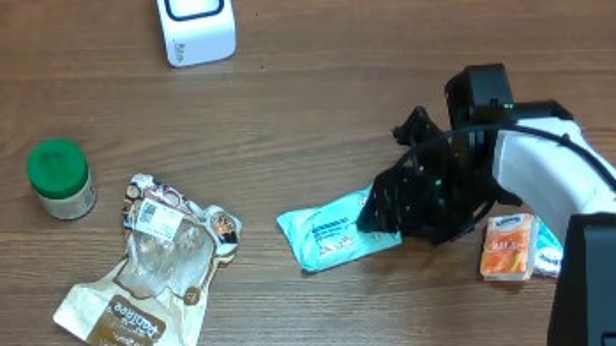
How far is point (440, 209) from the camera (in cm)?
82.8
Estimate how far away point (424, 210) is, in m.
0.84
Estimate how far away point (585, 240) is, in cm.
50.4
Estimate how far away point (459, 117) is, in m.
0.80
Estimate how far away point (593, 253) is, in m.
0.50
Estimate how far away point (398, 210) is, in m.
0.84
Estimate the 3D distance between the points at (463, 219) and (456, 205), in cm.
6.8
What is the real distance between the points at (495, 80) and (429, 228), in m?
0.17
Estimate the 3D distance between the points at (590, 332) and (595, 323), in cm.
0.6
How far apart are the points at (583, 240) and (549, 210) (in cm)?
10.4
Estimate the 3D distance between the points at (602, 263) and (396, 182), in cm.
35.7
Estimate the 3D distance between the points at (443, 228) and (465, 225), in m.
0.03
